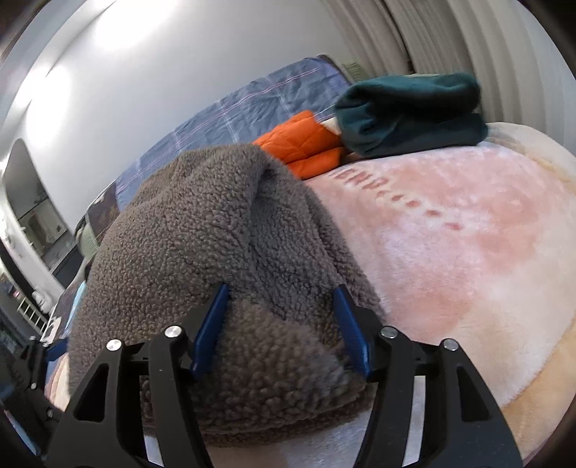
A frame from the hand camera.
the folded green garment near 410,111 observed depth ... 26.2 centimetres
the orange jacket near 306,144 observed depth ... 37.5 centimetres
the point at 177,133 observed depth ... 112.8 centimetres
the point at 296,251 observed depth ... 12.9 centimetres
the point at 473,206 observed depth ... 14.1 centimetres
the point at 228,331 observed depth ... 8.8 centimetres
